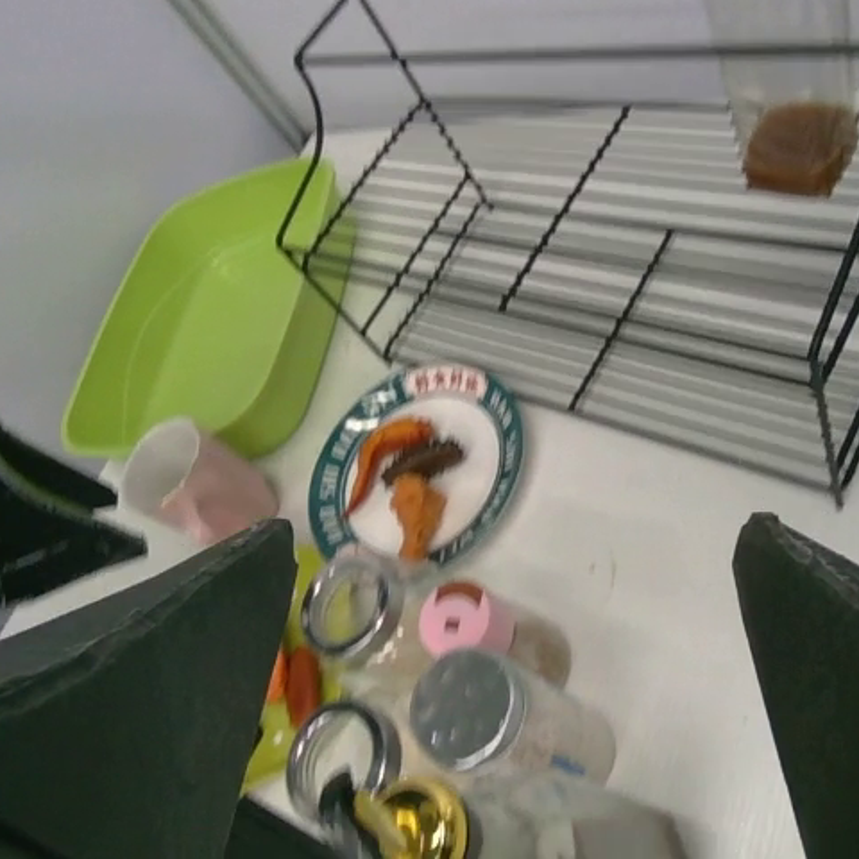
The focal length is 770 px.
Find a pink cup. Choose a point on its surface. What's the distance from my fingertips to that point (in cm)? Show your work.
Where the fingertips would meet: pixel (515, 528), depth ≈ 14.9 cm
Pink cup: pixel (190, 484), depth ≈ 60.1 cm
Forward = object depth − fingertip depth = 60.1 − 14.9 = 45.2 cm
Right of the fingertips ≈ -25.7 cm
Down from the fingertips ≈ 2.0 cm
Total distance = √(forward² + right² + down²) = √(45.2² + (-25.7)² + 2.0²) = 52.0 cm
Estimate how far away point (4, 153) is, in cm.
77.9
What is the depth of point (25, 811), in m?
0.069
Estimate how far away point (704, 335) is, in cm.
59.5
